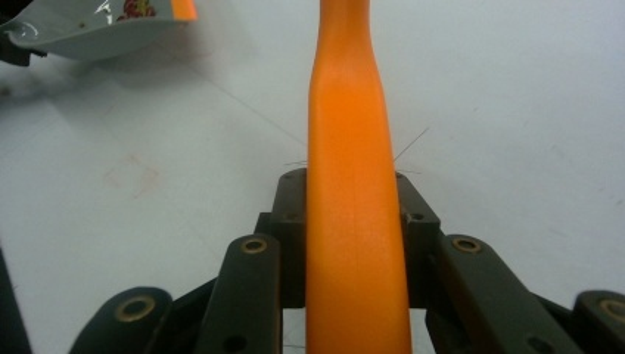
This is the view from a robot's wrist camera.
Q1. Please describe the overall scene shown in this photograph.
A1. A dark gripper holds a long, smooth orange object that resembles a handle above a pale surface. The surface bears faint marks and a few thin, hair-like strands. At the upper left, a shiny greyish-white item with a printed design and an orange edge is partly visible.

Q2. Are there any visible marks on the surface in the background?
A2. Yes, faint marks are visible on the surface.

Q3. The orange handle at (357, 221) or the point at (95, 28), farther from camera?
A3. It would be the point at (95, 28).

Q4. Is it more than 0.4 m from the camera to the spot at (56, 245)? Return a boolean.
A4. false

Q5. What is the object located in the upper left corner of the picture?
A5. It is a shiny greyish-white item with a printed design and an orange edge.

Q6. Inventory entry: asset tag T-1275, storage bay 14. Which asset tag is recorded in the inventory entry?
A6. T-1275

